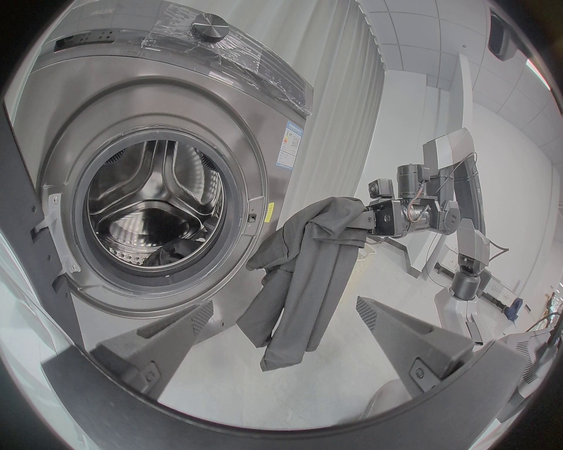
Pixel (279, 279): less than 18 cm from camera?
No.

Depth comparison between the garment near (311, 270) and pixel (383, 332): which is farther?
Measured from the camera, the farther of the garment near (311, 270) and pixel (383, 332) is the garment near (311, 270).

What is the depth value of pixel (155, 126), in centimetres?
Looking through the camera, pixel (155, 126) is about 15.0 cm away.

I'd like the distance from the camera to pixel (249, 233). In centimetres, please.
Pixel (249, 233) sits 38.6 cm from the camera.

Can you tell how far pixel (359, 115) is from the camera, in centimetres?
The distance between the lens and pixel (359, 115) is 140.9 cm.

